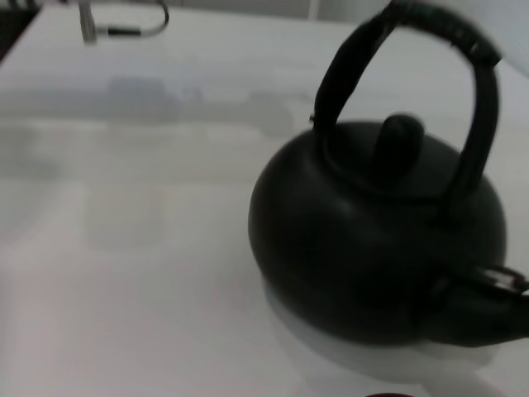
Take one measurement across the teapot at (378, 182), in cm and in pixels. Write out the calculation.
Actual span ≈ 15.3 cm
Edge pixels: (358, 28), (400, 344)
Apparent span = sqrt((400 - 358)^2 + (344 - 28)^2) = 319 px
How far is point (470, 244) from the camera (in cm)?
21.6
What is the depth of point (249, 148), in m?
0.406
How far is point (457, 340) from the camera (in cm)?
20.8
